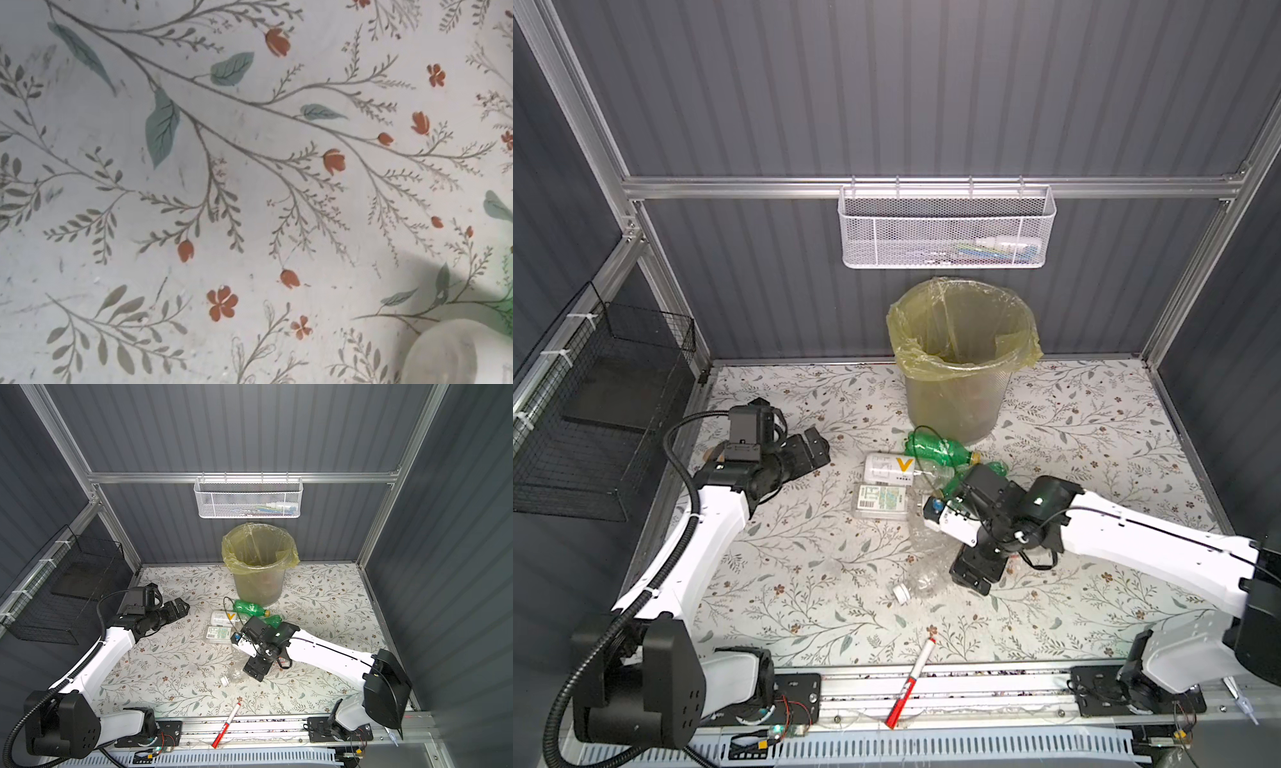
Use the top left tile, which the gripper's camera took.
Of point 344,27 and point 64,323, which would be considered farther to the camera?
point 344,27

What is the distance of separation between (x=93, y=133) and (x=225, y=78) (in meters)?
0.076

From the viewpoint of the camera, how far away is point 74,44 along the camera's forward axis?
10.40 inches

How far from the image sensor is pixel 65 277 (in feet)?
0.760

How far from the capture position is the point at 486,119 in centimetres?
33.1

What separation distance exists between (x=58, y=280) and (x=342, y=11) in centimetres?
22.6

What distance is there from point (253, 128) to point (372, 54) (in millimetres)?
102

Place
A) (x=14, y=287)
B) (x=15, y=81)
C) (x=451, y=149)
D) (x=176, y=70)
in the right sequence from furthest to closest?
(x=451, y=149) > (x=176, y=70) > (x=15, y=81) > (x=14, y=287)

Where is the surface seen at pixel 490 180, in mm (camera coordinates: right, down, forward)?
(170, -8, 317)

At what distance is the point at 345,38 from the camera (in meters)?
0.313

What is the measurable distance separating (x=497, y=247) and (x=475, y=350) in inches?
4.84

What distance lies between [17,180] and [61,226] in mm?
26

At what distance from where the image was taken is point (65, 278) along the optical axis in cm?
23.1

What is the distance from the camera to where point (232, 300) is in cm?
24.7

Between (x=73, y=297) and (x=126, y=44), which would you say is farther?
(x=126, y=44)

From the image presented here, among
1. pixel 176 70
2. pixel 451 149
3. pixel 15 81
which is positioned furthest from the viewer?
pixel 451 149

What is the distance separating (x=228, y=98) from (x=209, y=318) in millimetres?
115

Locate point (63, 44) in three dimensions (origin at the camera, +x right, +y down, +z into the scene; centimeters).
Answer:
(-9.0, -6.5, 26.3)

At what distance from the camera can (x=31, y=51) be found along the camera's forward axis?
258 millimetres

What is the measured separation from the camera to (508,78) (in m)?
0.348

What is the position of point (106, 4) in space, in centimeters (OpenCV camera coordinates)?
(-7.2, -8.8, 27.5)

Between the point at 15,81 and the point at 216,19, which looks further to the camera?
the point at 216,19

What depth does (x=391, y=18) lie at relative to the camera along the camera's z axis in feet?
1.077
